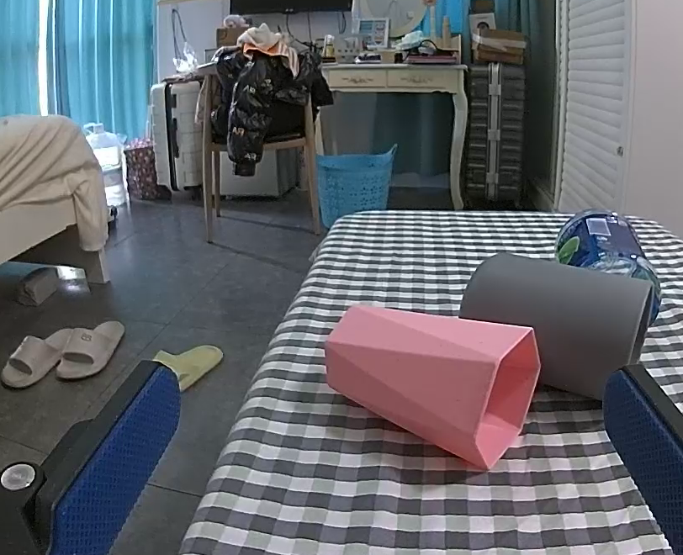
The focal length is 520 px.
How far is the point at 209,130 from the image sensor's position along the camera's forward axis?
191.8cm

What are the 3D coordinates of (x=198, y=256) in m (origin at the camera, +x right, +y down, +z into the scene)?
(-0.557, -0.075, 1.959)

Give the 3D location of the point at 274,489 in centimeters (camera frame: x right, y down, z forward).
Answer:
(-3.2, 9.7, 22.2)

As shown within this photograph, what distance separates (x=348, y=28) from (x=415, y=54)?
1.725 feet

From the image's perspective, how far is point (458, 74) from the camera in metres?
2.21

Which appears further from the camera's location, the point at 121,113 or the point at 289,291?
the point at 121,113

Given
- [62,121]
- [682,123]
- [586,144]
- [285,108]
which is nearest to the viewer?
[682,123]

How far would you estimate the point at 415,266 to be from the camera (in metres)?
0.46

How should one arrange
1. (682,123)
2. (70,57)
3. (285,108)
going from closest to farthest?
1. (682,123)
2. (285,108)
3. (70,57)

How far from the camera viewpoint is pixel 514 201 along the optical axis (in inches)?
94.82

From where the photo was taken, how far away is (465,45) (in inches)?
95.45

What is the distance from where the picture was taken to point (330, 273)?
0.45 meters

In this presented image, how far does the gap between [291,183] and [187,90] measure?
2.497 feet

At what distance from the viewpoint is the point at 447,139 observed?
2641 mm

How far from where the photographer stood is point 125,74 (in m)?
3.07

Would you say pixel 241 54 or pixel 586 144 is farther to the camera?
pixel 241 54

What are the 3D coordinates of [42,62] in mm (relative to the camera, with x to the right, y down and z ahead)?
(-2178, -1444, 3017)

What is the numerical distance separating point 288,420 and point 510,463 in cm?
11.6

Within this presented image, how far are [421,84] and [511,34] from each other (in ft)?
1.71

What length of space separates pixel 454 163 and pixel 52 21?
9.713 feet

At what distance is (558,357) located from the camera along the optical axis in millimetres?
250

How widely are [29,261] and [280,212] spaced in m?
1.22

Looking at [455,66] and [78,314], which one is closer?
[78,314]
